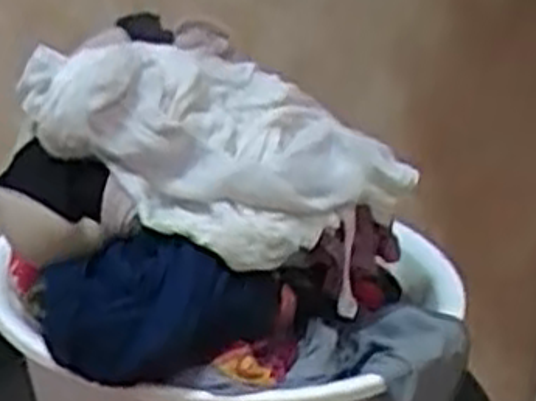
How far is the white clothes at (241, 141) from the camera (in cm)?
66.2
